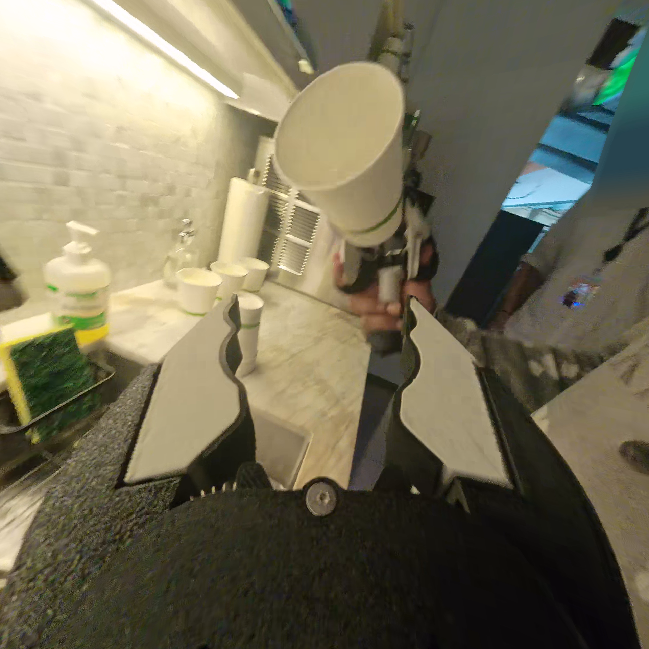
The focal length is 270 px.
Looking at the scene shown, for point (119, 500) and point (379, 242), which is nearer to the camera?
point (119, 500)

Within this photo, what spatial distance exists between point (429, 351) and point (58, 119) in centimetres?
63.2

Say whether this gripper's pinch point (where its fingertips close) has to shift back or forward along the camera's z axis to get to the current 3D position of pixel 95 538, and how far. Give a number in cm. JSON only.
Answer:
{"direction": "back", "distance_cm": 10.3}

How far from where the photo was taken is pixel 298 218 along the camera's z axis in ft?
2.991

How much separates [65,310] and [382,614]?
0.585 metres

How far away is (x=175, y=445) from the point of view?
6.5 cm

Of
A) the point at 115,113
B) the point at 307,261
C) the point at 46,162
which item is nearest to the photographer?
the point at 46,162

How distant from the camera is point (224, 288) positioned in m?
0.679

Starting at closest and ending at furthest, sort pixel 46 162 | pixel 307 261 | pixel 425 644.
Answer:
pixel 425 644 < pixel 46 162 < pixel 307 261

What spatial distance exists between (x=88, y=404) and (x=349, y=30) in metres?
0.789

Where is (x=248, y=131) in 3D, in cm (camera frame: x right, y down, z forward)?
(-23.9, -60.9, 86.2)

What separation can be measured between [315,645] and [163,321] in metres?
0.666

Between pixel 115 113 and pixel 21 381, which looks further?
pixel 115 113

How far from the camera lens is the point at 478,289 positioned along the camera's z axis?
4209 millimetres

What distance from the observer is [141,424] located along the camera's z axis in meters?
0.070

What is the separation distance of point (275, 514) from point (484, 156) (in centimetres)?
200.5

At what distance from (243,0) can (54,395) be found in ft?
1.785

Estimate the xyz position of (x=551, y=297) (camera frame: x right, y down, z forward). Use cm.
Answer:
(85.8, -10.2, 102.9)

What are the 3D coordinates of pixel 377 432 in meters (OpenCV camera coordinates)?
(0.334, 0.687, 1.732)

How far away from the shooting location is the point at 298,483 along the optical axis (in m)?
0.381

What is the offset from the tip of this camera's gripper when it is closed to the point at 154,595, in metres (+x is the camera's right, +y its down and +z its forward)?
(-0.025, 0.055, -0.112)

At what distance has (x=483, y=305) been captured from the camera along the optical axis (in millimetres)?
4281

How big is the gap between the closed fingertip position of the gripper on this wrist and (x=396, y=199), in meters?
0.124

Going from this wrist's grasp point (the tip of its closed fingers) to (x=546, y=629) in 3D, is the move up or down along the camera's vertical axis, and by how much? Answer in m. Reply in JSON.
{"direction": "down", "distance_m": 0.057}

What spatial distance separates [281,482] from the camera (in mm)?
515

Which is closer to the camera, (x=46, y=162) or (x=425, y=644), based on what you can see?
(x=425, y=644)

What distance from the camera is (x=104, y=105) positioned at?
1.518ft
